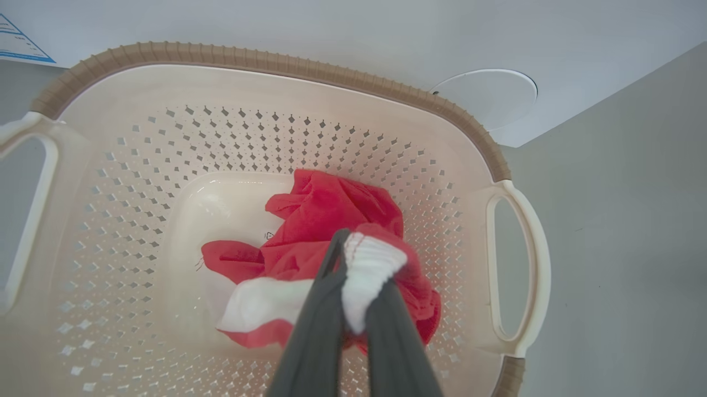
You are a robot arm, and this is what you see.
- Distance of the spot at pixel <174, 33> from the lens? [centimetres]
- 19.3 cm.
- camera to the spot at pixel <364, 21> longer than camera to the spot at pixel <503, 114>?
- No.
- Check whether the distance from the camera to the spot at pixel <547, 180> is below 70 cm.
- Yes.
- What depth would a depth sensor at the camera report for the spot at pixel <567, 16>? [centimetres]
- 16.2 cm.
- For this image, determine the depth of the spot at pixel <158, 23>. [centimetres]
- 18.4 cm.
